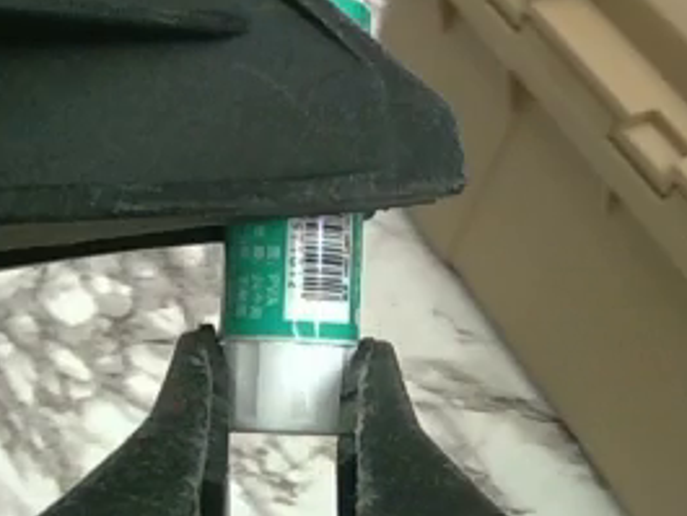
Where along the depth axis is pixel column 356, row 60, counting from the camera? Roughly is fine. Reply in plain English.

132 millimeters from the camera.

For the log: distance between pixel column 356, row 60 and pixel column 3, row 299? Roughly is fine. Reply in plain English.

I'd say 373 millimeters.

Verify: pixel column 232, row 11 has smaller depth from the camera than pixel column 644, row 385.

Yes.

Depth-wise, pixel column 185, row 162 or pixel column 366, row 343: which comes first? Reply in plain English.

Looks like pixel column 185, row 162.

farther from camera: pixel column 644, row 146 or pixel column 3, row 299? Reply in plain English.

The farther one is pixel column 3, row 299.

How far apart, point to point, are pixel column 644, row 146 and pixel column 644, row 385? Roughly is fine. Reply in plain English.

Best guess: 115 millimeters.

